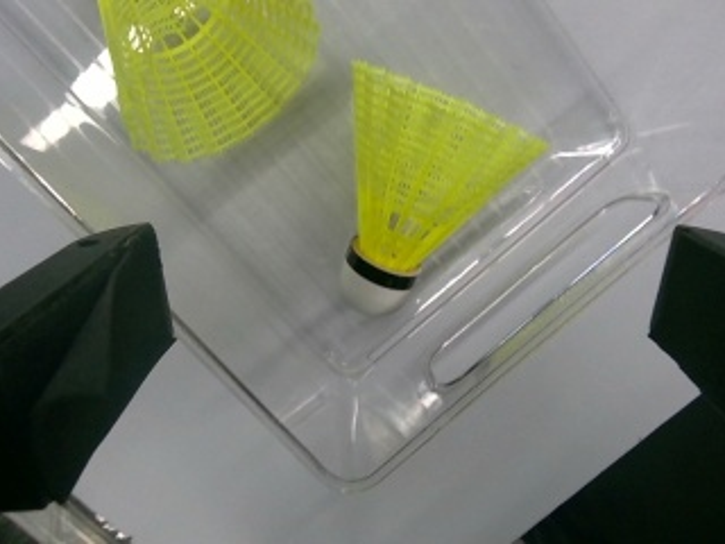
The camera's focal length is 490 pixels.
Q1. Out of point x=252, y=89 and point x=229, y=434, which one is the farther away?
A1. point x=229, y=434

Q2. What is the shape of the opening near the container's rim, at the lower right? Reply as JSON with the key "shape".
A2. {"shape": "elongated rounded slot"}

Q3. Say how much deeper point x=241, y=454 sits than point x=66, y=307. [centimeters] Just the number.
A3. 14.2

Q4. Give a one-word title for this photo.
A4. Badminton

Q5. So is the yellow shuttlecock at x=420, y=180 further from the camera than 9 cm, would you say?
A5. yes

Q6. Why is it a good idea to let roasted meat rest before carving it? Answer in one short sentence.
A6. Resting helps the meat hold on to its juices when it's cut.

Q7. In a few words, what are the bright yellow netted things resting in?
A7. A clear plastic container

